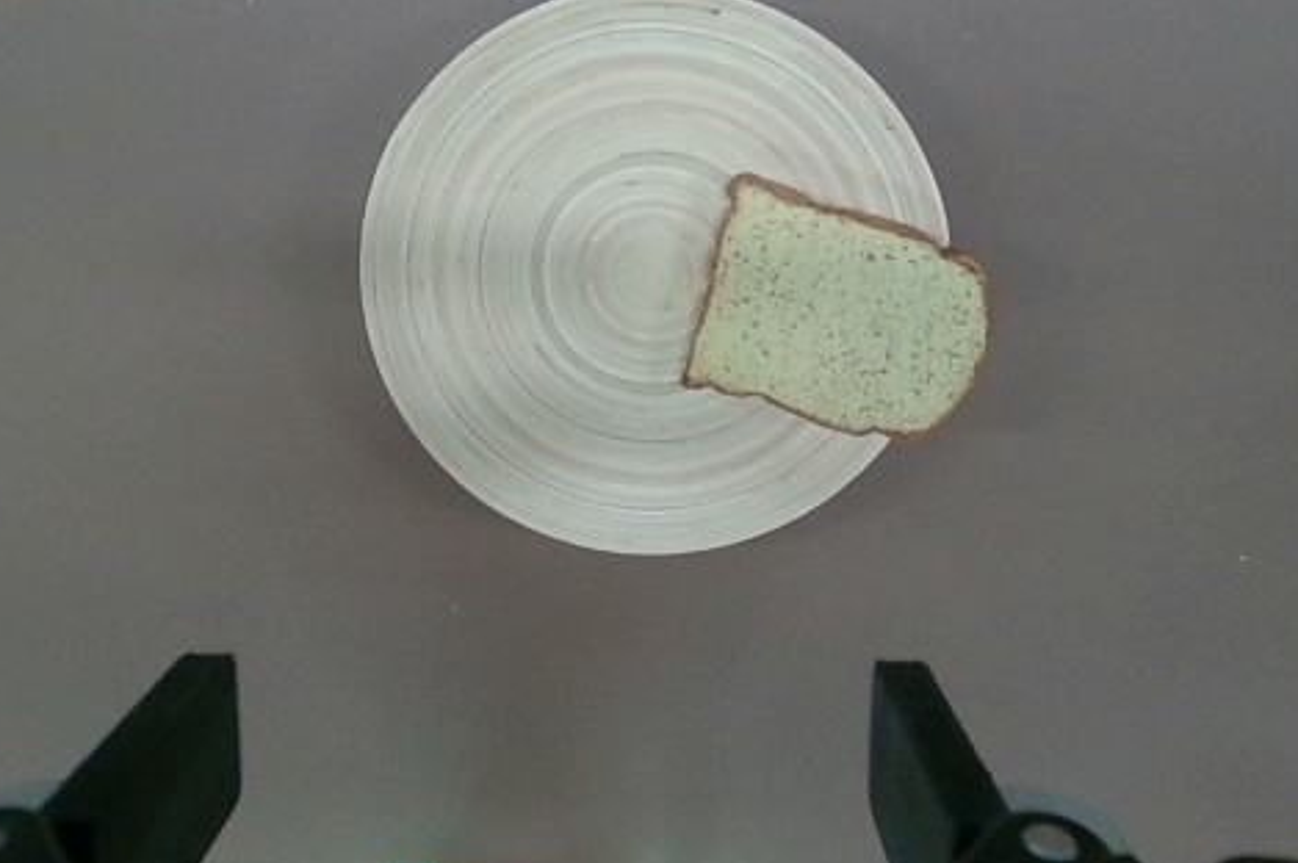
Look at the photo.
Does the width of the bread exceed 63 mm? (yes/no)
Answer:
yes
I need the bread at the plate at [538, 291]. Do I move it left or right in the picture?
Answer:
left
